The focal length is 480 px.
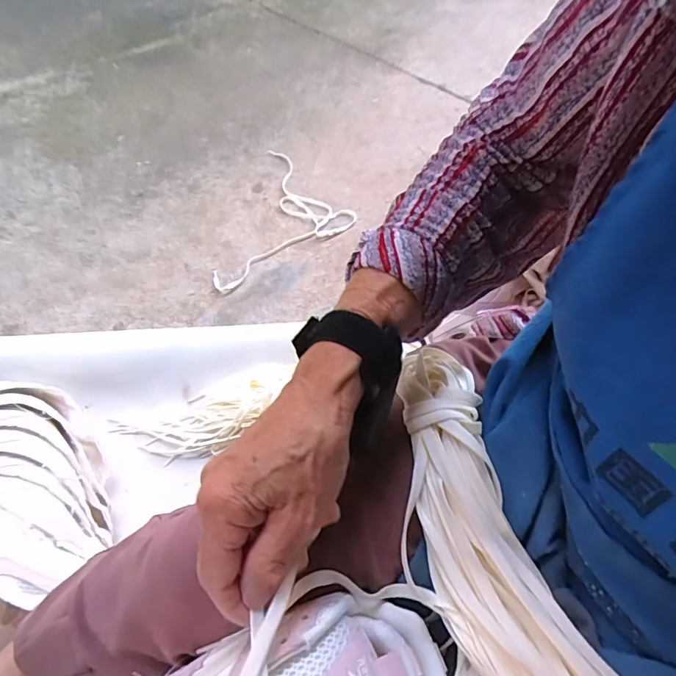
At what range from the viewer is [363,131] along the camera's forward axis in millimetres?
1306

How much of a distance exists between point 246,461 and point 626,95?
0.812 ft

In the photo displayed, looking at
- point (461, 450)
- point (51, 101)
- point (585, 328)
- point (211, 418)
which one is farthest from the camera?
point (51, 101)

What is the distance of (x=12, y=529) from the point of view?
47.1 cm

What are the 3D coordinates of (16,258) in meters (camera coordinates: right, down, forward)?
(-0.681, -0.169, 1.014)

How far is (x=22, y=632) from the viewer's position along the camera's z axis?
0.408 metres

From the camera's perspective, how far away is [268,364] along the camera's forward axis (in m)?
0.750

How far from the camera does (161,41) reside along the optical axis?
6.428 feet

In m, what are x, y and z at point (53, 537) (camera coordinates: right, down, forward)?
(-0.291, 0.204, 0.490)

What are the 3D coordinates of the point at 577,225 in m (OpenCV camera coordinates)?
(0.144, -0.067, 0.287)

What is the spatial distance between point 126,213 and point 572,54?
105.0 cm

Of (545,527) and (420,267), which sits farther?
(545,527)

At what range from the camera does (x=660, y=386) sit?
0.218m

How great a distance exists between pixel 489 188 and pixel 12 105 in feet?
5.769

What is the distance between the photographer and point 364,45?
5.649ft

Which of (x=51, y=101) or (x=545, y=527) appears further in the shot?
(x=51, y=101)

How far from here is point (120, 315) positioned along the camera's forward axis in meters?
0.889

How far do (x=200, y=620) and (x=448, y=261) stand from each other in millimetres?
266

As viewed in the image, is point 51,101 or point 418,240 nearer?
point 418,240

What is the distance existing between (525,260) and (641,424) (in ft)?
0.491

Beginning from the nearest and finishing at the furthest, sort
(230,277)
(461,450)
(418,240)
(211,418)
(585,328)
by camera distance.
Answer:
(585,328)
(418,240)
(461,450)
(211,418)
(230,277)

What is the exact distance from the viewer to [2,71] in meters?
1.671

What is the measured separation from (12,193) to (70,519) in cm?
97.0
